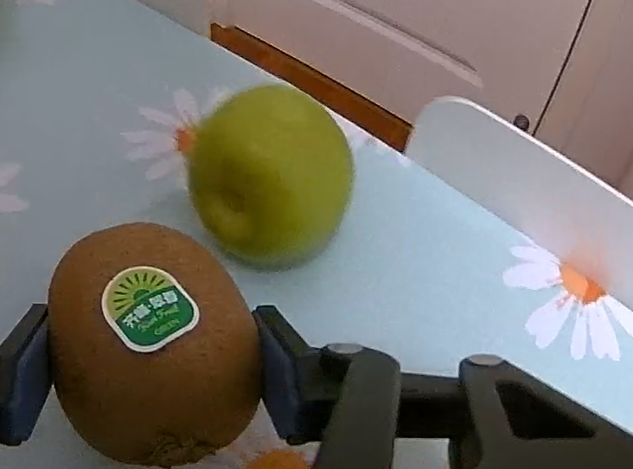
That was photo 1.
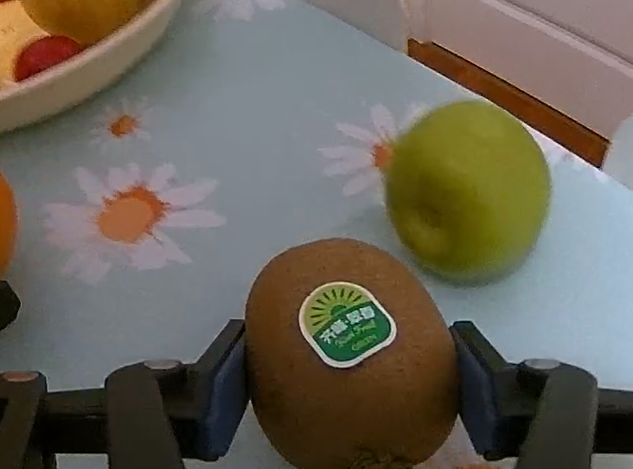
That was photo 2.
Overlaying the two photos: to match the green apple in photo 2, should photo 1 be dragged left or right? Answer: right
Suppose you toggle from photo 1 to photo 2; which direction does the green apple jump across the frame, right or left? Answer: right
